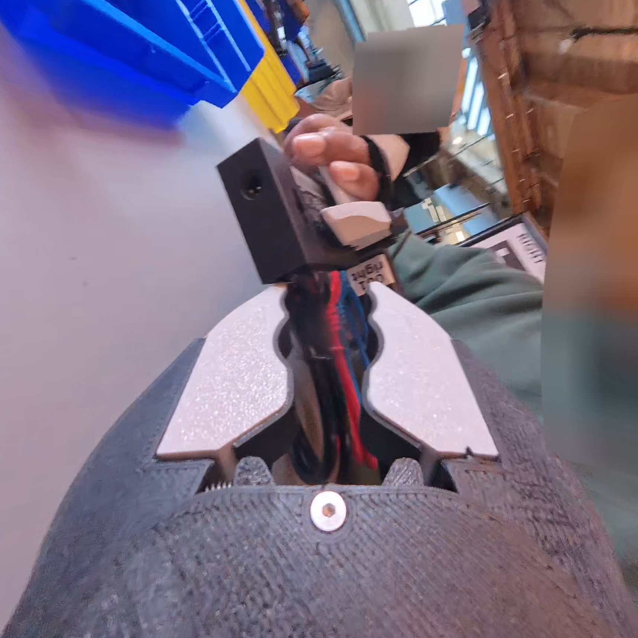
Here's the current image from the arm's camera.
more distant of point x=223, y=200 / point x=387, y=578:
point x=223, y=200
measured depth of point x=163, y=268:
20.1 cm
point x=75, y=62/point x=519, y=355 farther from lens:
point x=519, y=355
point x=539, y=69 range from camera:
368.0 cm
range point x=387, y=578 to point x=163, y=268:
20.5 cm
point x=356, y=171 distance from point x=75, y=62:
22.7 cm
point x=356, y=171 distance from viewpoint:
15.8 cm
